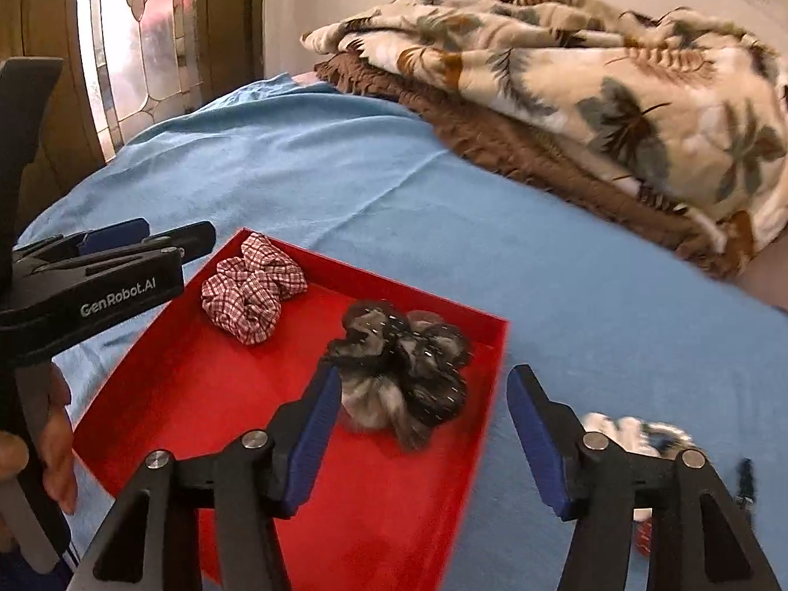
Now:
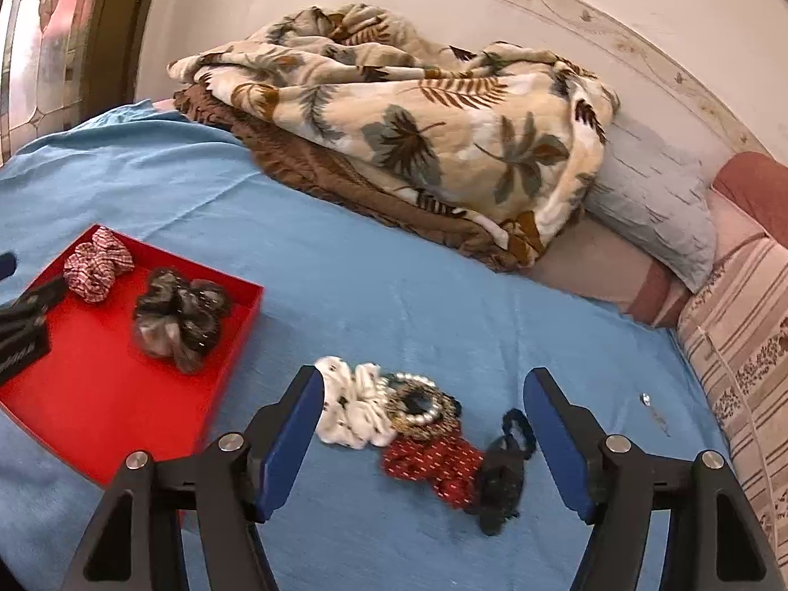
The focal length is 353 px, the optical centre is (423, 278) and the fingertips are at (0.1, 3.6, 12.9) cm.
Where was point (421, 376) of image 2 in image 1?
[671, 424]
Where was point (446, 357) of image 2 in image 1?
[690, 396]
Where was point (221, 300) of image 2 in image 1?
[459, 349]
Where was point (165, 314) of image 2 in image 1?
[377, 373]
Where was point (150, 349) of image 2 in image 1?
[355, 421]
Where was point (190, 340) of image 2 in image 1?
[419, 410]
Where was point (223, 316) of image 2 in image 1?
[461, 370]
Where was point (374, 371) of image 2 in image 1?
[636, 427]
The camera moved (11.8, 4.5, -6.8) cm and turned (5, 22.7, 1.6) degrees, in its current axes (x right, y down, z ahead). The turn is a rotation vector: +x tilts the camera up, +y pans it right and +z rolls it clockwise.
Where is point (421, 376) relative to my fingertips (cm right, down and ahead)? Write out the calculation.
In image 1: (671, 424)
Lens distortion: too large to triangulate
Depth ≈ 34.1 cm
Right of the camera ≈ -0.3 cm
Down from the camera ≈ 9.8 cm
From the fingertips = (right, down, depth) - fingertips = (-0.3, 9.8, 34.1) - (0.1, 3.6, 12.9) = (-0.4, 6.2, 21.2) cm
If I closed now, would that point be between the fingertips? no
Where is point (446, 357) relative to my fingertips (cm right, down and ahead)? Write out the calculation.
In image 1: (690, 396)
Lens distortion: too large to triangulate
Depth ≈ 39.0 cm
Right of the camera ≈ 2.5 cm
Down from the camera ≈ 8.9 cm
From the fingertips = (right, down, depth) - fingertips = (2.5, 8.9, 39.0) - (0.1, 3.6, 12.9) = (2.4, 5.3, 26.1) cm
If I closed now, would that point be between the fingertips? no
